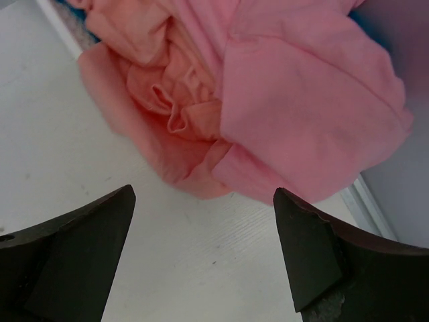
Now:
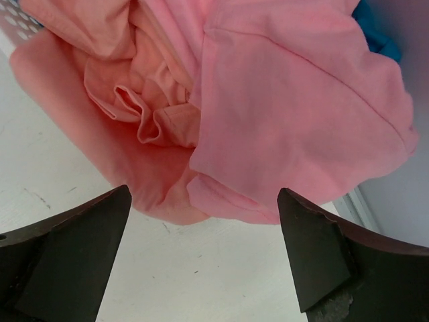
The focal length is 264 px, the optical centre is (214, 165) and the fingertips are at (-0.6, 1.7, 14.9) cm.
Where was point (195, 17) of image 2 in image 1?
[220, 25]
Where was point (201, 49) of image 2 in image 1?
[224, 52]
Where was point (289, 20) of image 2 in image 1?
[299, 23]
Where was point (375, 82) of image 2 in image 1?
[370, 68]
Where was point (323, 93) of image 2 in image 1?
[328, 80]
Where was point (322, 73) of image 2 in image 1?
[326, 64]
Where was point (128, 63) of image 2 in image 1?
[162, 71]
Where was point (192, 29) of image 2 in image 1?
[218, 35]
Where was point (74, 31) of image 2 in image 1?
[123, 44]
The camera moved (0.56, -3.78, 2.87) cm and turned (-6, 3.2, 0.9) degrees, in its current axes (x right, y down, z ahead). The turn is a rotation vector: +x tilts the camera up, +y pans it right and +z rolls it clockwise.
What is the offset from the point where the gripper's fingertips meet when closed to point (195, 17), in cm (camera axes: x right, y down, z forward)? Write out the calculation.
In image 1: (220, 25)
Lens distortion: small
With the camera's turn undone = (220, 25) rotated by (6, -3.2, -0.9) degrees = (203, -13)
Shift in y = -13 − 17 = -30 px
Pixels from centre = -13 − 165 = -178 px
Depth = (focal length × move down − pixels from centre × move ahead) / shift = (264 × (-3.78) − (-178) × 2.87) / (-30) = (-997.92 − (-510.86)) / (-30) = -487.06 / (-30) = 16.2 cm
Right of the camera = (x − centre x) × depth / focal length = (195 − 214) × 16.2 / 264 = -1.2 cm
Down from the camera = (y − centre y) × depth / focal length = (17 − 165) × 16.2 / 264 = -9.1 cm
Offset = (right, down, depth) − fingertips = (-1.2, -9.1, 16.2) − (-0.6, 1.7, 14.9) = (-0.6, -10.8, 1.3) cm
Is that point where the fingertips would close? no
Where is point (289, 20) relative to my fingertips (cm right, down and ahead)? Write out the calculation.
In image 1: (299, 23)
Lens distortion: small
With the camera's turn undone = (299, 23) rotated by (6, -3.2, -0.9) degrees = (285, -13)
Shift in y = -13 − 20 = -33 px
Pixels from centre = -13 − 165 = -178 px
Depth = (focal length × move down − pixels from centre × move ahead) / shift = (264 × (-3.78) − (-178) × 2.87) / (-33) = (-997.92 − (-510.86)) / (-33) = -487.06 / (-33) = 14.8 cm
Right of the camera = (x − centre x) × depth / focal length = (289 − 214) × 14.8 / 264 = 4.2 cm
Down from the camera = (y − centre y) × depth / focal length = (20 − 165) × 14.8 / 264 = -8.1 cm
Offset = (right, down, depth) − fingertips = (4.2, -8.1, 14.8) − (-0.6, 1.7, 14.9) = (4.8, -9.8, -0.1) cm
Is that point where the fingertips would close? no
